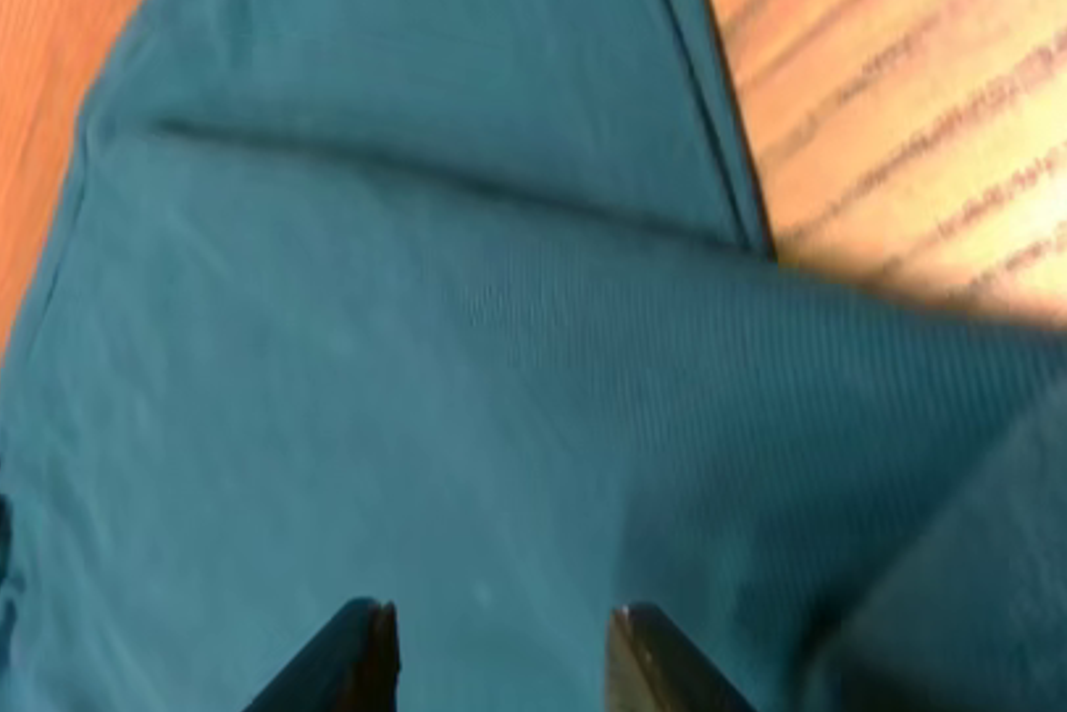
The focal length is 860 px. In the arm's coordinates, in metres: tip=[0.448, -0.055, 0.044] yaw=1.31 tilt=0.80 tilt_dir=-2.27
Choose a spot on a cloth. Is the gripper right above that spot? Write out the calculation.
Cloth: at (427, 363)
Where the gripper would land: (721, 532)
Offset right in the image: about -0.068 m
Offset up in the image: about 0.019 m
Image right, in the arm's axes = (cos(yaw), sin(yaw)) = (cos(1.31), sin(1.31)) = (0.258, 0.966)
Image up, in the arm's axes = (-sin(yaw), cos(yaw)) = (-0.966, 0.258)
Move = offset right * image right + offset up * image up = -0.068 * (0.258, 0.966) + 0.019 * (-0.966, 0.258) = (-0.036, -0.061) m
Target = tip + move = (0.448, -0.055) + (-0.036, -0.061) = (0.412, -0.116) m
Distance to move = sqrt((-0.036)^2 + (-0.061)^2) = 0.071 m
Lined up (within 0.02 m)? 0.071 >= 0.02, so no
